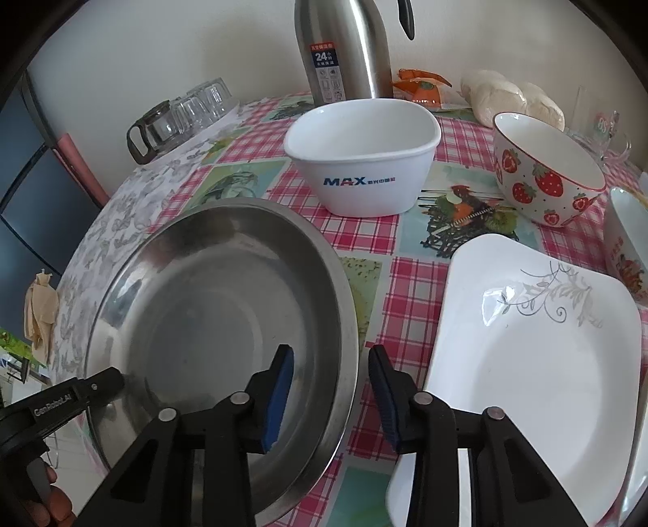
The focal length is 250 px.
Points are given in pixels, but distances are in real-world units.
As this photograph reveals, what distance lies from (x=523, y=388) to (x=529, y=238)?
0.388 ft

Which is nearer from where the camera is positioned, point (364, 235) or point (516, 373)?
point (516, 373)

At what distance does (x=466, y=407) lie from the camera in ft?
0.331

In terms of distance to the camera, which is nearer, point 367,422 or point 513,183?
point 367,422

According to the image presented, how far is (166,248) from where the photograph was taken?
0.190 m

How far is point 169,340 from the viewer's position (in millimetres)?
164

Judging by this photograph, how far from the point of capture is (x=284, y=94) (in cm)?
43.7

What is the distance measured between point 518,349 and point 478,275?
0.050m

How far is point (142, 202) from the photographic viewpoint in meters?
0.305

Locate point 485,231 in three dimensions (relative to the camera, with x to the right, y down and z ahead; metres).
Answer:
(0.118, -0.041, 0.158)

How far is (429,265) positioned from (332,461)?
0.131m

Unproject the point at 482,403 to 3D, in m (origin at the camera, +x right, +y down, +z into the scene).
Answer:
(0.079, 0.060, 0.100)

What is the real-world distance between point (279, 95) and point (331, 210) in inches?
18.34

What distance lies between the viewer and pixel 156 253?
0.617 feet

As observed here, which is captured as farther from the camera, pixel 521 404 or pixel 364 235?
pixel 364 235

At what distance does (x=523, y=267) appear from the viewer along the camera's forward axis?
0.374 ft

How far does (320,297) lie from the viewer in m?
0.140

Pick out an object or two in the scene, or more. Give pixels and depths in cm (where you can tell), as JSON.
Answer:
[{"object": "strawberry bowl", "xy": [542, 177]}, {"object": "smaller patterned bowl", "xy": [623, 251]}, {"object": "bag", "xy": [514, 97]}, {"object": "steel thermos", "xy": [344, 52]}, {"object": "white square plate", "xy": [533, 364], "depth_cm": 10.1}, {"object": "white MAX bowl", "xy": [365, 161], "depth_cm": 12.5}]
